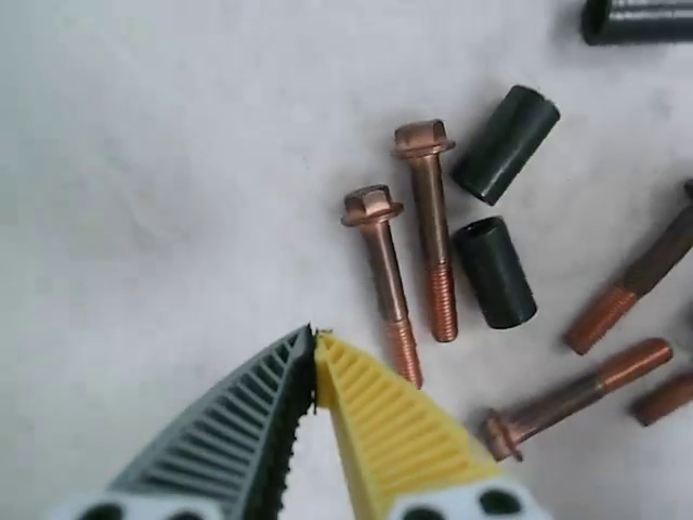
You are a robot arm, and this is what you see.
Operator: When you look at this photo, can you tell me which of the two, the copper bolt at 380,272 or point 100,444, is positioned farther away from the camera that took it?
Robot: Point 100,444.
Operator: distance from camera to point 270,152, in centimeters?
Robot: 17.0cm.
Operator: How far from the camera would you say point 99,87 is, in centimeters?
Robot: 16.9cm.
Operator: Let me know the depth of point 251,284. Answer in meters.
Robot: 0.179m.
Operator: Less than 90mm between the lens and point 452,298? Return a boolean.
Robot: False
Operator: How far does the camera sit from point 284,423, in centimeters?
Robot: 10.1cm.
